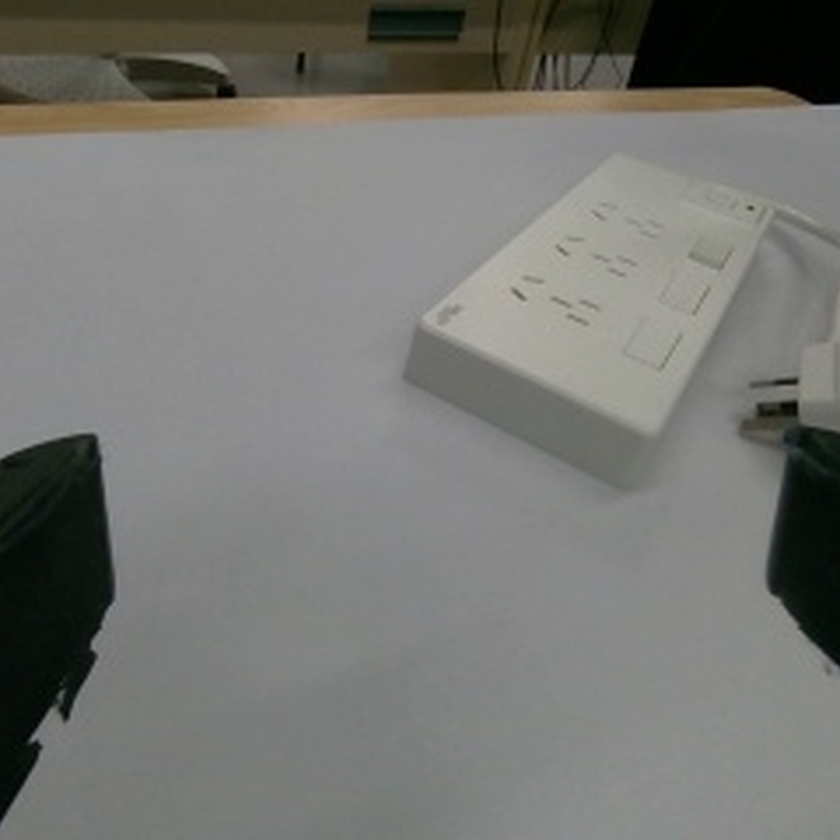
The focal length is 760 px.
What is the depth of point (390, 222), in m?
0.355
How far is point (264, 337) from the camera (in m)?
0.276
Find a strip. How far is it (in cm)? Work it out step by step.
Pixel: (589, 313)
Opposite edges: (497, 251), (705, 351)
Size in the image = sqrt((705 - 497)^2 + (351 - 251)^2) = 231 px
Real size ≈ 8.4 cm
Depth = focal length * real size / size in the image = 760 * 8.4 / 231 = 27.6 cm
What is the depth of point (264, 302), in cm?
29.3
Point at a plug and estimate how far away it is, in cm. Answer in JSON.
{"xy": [806, 386], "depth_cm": 24.7}
